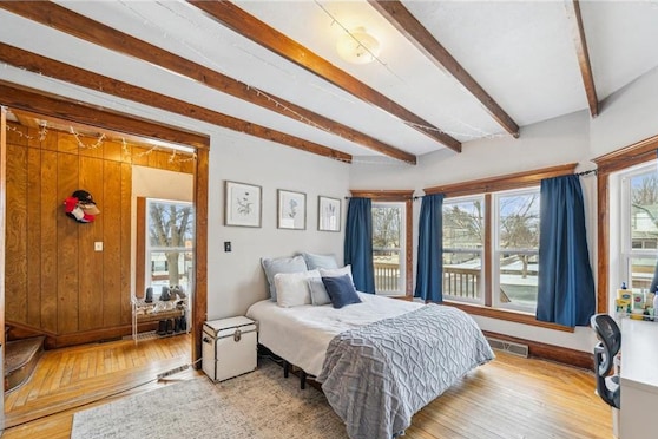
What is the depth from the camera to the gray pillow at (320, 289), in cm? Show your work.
Opposite edges: (316, 276), (321, 305)
Actual size across the line of sight ~ 32.0 cm
Size in the image = sqrt((321 - 316)**2 + (305 - 276)**2) = 29 px
Focal length ~ 280 px
Distance from the camera = focal length * actual size / size in the image = 280 * 32.0 / 29 = 309.0 cm
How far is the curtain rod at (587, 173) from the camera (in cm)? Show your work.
Opposite edges: (576, 174), (596, 171)
Actual size across the line of sight ~ 21.5 cm
Size in the image = sqrt((596 - 576)**2 + (174 - 171)**2) = 20 px
Distance from the camera = focal length * actual size / size in the image = 280 * 21.5 / 20 = 301.0 cm
